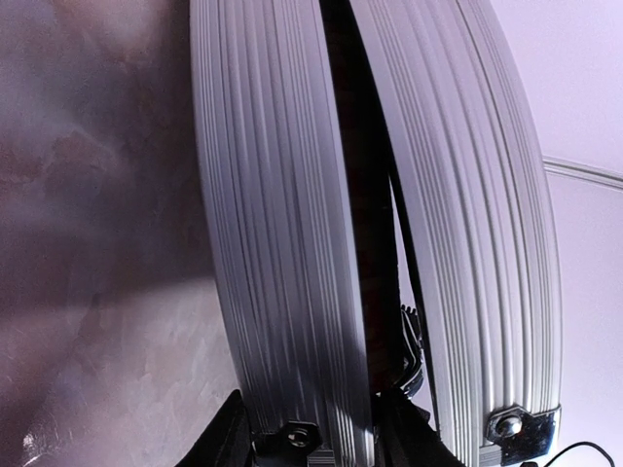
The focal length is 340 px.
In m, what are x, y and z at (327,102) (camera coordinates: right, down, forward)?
(0.003, -0.027, 0.067)

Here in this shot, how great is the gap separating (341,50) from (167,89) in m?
0.059

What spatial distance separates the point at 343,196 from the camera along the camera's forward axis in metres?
0.067

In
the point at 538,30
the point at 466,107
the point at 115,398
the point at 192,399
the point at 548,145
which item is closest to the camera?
the point at 466,107

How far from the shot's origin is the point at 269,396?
0.073 m

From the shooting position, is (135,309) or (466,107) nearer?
(466,107)

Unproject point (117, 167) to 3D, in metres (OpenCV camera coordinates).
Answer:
(-0.054, -0.018, 0.083)

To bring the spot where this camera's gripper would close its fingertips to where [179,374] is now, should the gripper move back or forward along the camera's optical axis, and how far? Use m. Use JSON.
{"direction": "forward", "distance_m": 0.032}

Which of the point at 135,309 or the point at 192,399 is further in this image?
the point at 192,399

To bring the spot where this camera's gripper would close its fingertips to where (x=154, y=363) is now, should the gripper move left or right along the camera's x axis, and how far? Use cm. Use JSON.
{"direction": "left", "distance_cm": 5.8}

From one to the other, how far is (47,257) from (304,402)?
0.225 feet

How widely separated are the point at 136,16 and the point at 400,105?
0.076 metres

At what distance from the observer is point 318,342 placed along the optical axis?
0.231 ft

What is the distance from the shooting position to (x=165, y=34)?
0.089 meters

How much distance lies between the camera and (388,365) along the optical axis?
0.086 m

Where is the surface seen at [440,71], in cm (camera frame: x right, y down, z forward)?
(2.7, -3.5, 6.4)

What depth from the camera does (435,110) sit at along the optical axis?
0.066 meters

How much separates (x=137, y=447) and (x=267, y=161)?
0.365 feet

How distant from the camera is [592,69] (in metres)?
0.331

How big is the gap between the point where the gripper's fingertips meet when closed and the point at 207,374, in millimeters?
79

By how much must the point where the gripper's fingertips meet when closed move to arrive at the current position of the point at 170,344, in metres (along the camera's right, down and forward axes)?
(-0.055, -0.008, 0.025)

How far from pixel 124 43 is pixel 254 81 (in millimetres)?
44

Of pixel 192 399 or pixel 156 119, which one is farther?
pixel 192 399

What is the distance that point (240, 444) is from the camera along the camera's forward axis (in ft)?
0.243

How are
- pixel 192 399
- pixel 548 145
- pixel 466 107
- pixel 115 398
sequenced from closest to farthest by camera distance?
pixel 466 107, pixel 115 398, pixel 192 399, pixel 548 145

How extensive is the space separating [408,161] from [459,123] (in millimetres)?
14

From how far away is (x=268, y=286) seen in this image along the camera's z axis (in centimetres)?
7.0
